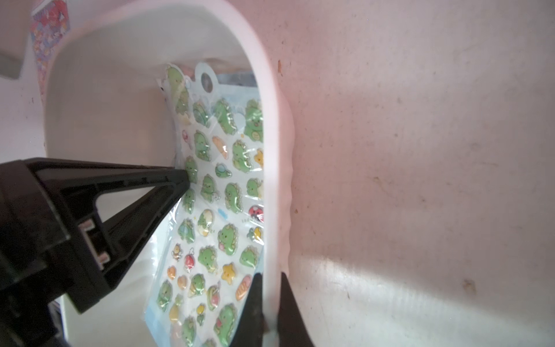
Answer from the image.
1. I'd like the distance from the camera to the point at 338,114.
[A] 11 cm [B] 7 cm
A
2. How far away from the viewer does the point at 459,130 sit?
[A] 45 cm [B] 4 cm [C] 9 cm [D] 20 cm
C
3. So is the point at 329,225 further from the camera than 16 cm, would you say?
[A] No [B] Yes
A
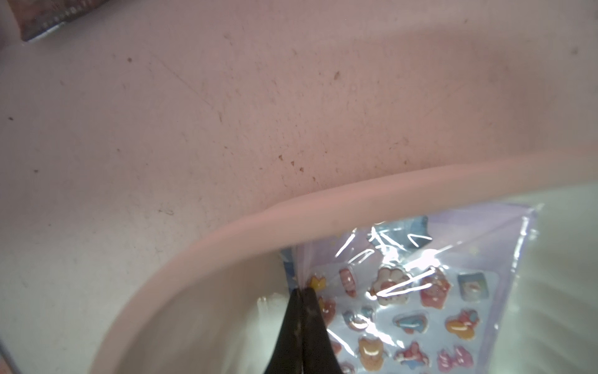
4. I'd like the distance from the camera to the point at 299,92.
[A] 37 cm [B] 19 cm [C] 9 cm
C
5. How far away from the viewer does the top purple sticker sheet at 420,291 sit?
[A] 4 cm [B] 2 cm [C] 6 cm [D] 10 cm
D
6. So is the point at 84,104 further from the camera than 7 cm, would you say?
[A] No [B] Yes
B
